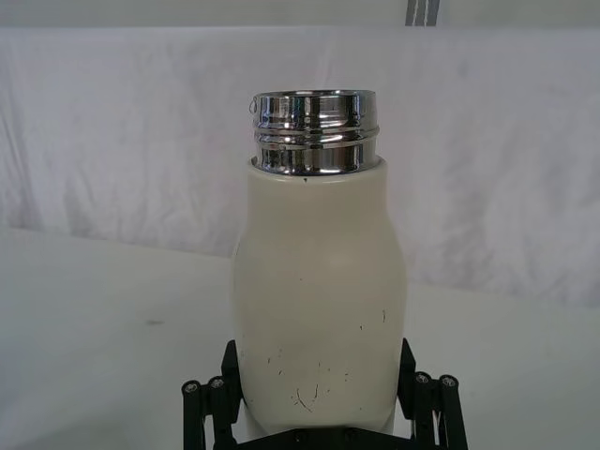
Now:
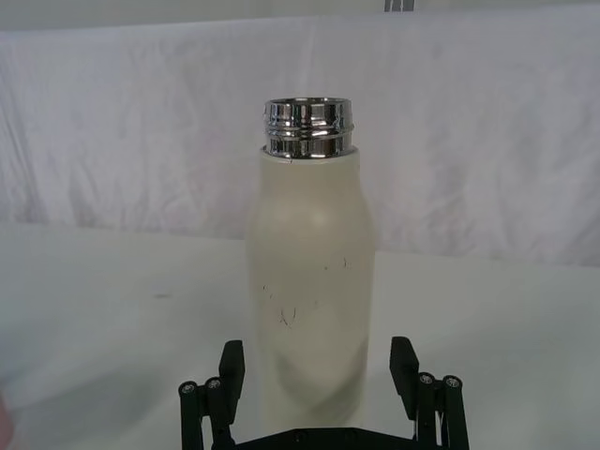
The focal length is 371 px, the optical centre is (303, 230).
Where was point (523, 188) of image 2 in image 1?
[550, 220]
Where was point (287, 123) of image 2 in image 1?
moved
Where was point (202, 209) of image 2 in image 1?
[202, 223]
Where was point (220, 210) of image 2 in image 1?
[222, 225]
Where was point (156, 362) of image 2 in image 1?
[139, 408]
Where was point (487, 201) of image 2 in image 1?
[509, 231]
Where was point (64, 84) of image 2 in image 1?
[63, 86]
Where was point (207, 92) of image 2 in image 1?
[213, 101]
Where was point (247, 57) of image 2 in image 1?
[257, 66]
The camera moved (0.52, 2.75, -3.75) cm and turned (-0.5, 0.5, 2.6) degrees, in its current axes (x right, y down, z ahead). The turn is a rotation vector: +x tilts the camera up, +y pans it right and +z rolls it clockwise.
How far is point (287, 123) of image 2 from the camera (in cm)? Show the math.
Match in image 1: it moved, so can't triangulate
Depth: about 16.1 cm
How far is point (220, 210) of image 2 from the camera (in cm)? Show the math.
Match in image 1: (222, 225)
Lens distortion: small
Corrected for the turn = (222, 225) rotated by (0.5, -0.5, -2.6) degrees = (218, 226)
Parallax in y = 226 - 210 = 16 px
Pixels from centre = 226 - 230 = -4 px
Depth = (focal length * move down - pixels from centre * move ahead) / parallax = (371 * 2.75 - (-4) * (-3.75)) / 16 = (1020.25 - 15) / 16 = 1005.25 / 16 = 62.8 cm
